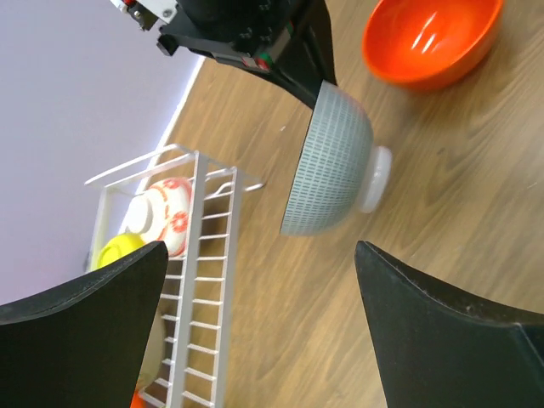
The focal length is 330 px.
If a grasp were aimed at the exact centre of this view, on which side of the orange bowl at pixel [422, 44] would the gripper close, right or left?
left
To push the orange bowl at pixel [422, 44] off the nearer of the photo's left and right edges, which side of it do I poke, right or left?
left
